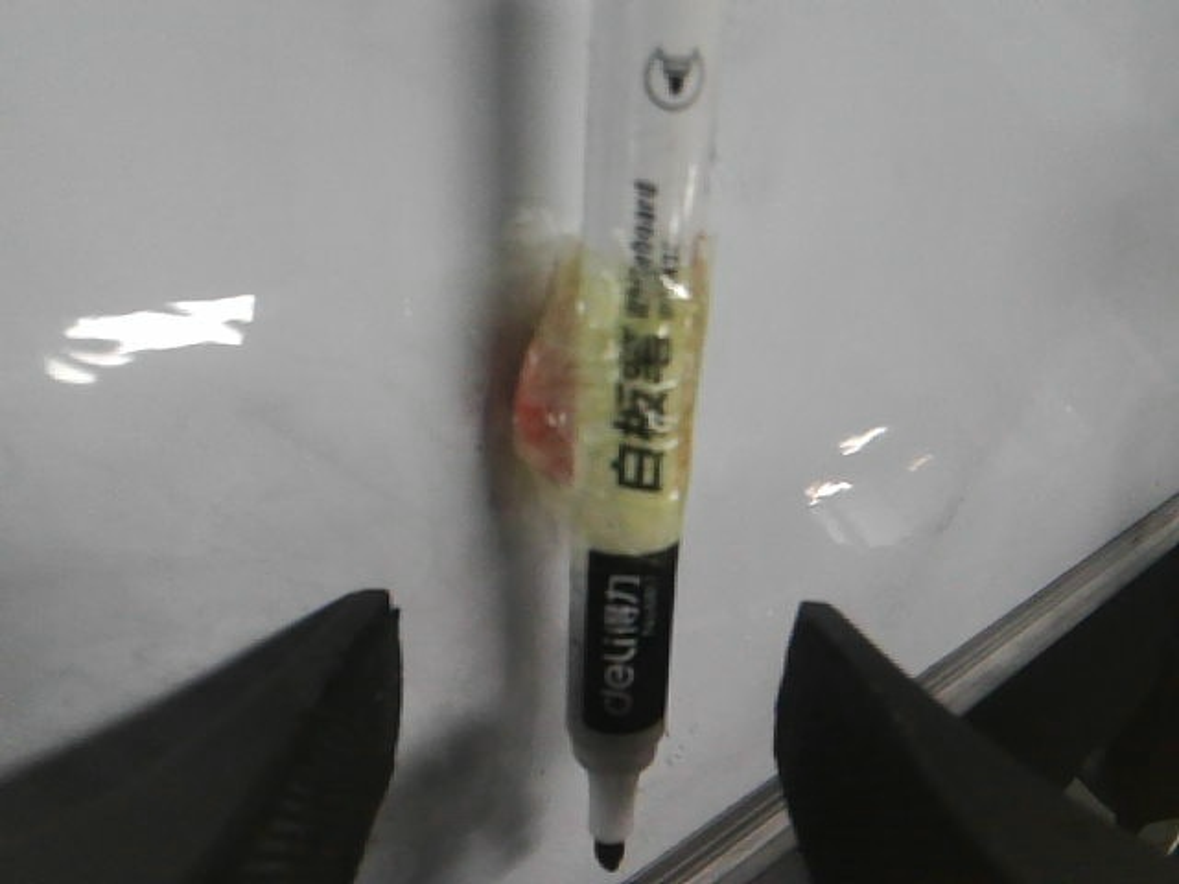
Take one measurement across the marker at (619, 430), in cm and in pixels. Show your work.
True size ≈ 1.4 cm
Opposite edges: (574, 427), (690, 437)
Size in pixels = √((690 − 574)² + (437 − 427)²) = 116 px
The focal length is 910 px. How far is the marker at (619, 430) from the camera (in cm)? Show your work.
Distance = focal length × true size ÷ size in pixels = 910 × 1.4 ÷ 116 = 11.0 cm
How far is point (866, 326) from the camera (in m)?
0.19
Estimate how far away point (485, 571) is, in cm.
13.1
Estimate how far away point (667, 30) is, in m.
0.09
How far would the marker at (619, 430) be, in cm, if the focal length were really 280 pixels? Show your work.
Distance = focal length × true size ÷ size in pixels = 280 × 1.4 ÷ 116 = 3.4 cm
